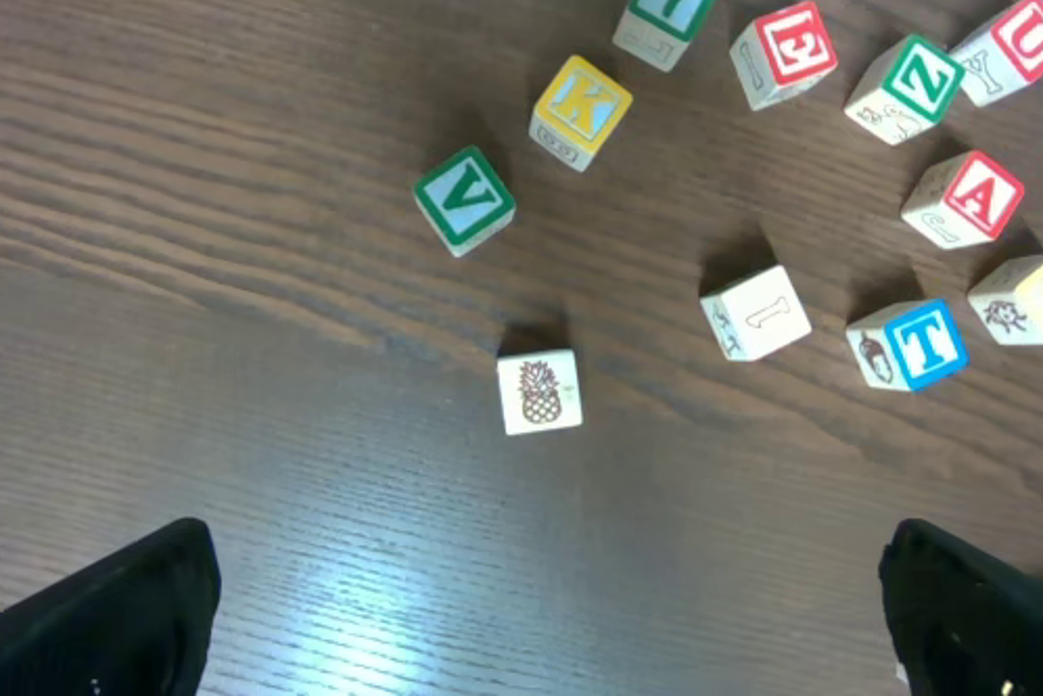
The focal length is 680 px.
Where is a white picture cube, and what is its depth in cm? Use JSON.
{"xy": [755, 310], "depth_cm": 27.4}
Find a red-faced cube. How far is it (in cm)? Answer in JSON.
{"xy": [782, 55], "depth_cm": 28.0}
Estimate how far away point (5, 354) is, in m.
0.273
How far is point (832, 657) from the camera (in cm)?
30.4
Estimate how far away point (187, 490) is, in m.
0.278
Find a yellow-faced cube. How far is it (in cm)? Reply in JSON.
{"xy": [584, 107], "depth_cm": 27.0}
